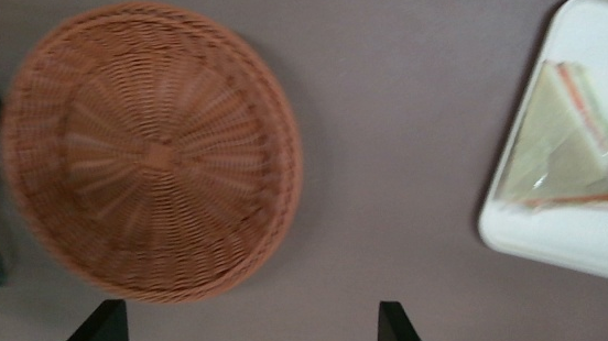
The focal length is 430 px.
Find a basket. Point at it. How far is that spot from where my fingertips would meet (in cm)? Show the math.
Where the fingertips would meet: pixel (256, 305), depth ≈ 16.3 cm
Basket: pixel (151, 152), depth ≈ 44.7 cm
Ahead = object depth − fingertip depth = 44.7 − 16.3 = 28.4 cm
Right of the fingertips ≈ -13.1 cm
Down from the fingertips ≈ -6.9 cm
Distance = √(ahead² + right² + down²) = √(28.4² + (-13.1)² + (-6.9)²) = 32.0 cm
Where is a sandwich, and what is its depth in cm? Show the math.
Position in the image: (567, 157)
Opposite edges: (558, 63), (568, 203)
Size in the image = √((568 − 558)² + (203 − 63)²) = 140 px
True size ≈ 14.5 cm
Depth = focal length × true size / size in the image = 430 × 14.5 / 140 = 44.5 cm
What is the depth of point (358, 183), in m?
0.457
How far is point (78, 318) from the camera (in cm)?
51.9
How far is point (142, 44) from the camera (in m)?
0.418
